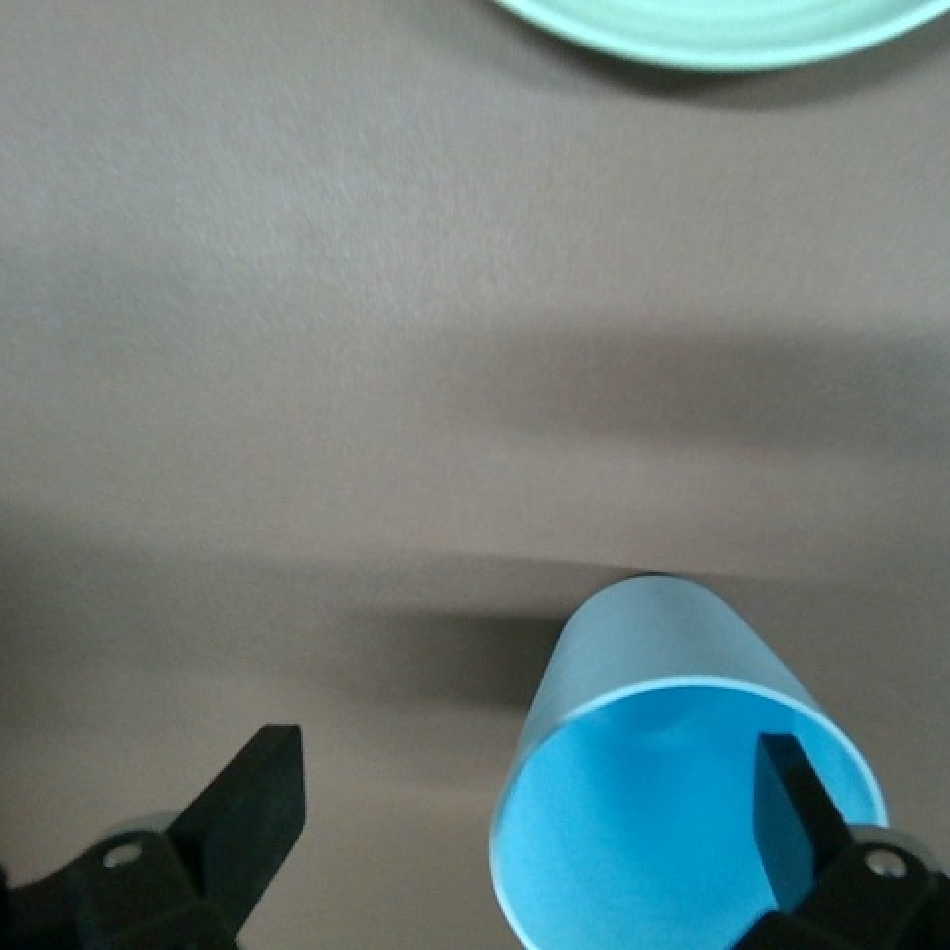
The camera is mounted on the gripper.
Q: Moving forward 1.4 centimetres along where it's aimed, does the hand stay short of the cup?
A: yes
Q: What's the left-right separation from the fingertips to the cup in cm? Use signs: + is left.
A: -2.1
